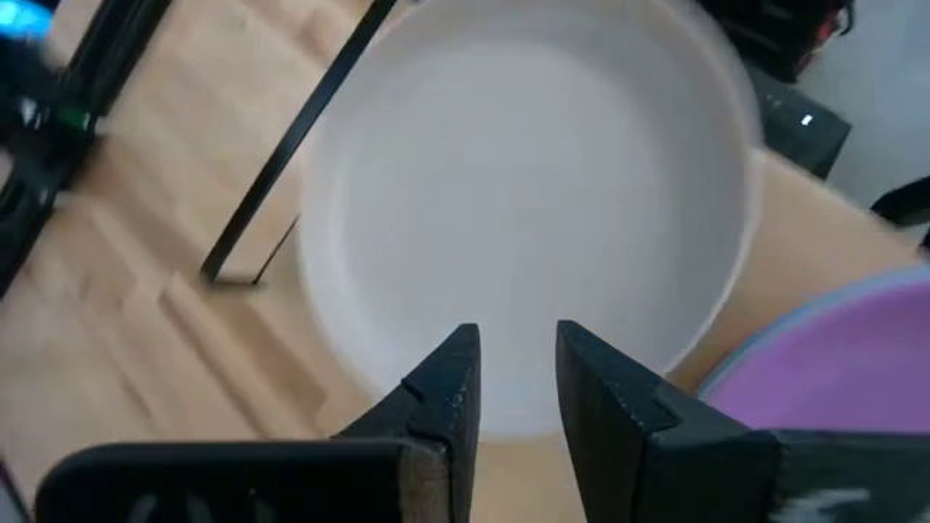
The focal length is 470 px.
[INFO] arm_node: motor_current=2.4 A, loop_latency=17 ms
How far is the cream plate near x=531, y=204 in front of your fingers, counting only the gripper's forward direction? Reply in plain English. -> The cream plate near x=531, y=204 lies ahead of the gripper tips, along the gripper axis, by 113mm.
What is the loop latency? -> 17 ms
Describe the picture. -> Open black gripper jaws are above a round white plate on a wooden surface, with part of a purple dish at the right and black objects around the edges.
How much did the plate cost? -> Can't tell from the photo
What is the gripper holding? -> Nothing
